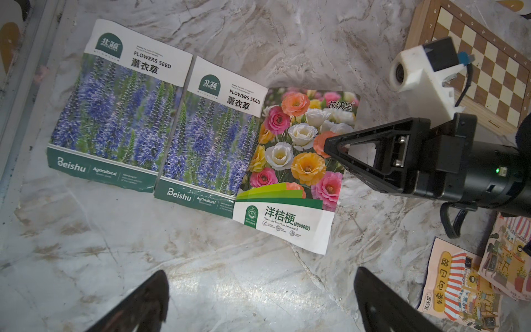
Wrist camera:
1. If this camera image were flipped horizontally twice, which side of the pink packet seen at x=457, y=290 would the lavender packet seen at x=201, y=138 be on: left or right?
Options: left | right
left
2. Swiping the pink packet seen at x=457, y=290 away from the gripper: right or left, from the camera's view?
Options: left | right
right
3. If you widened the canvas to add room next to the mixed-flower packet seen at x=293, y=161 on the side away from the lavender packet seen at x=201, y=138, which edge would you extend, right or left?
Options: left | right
right
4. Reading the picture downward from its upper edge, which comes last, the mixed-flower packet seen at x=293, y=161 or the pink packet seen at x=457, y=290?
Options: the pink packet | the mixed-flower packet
the pink packet
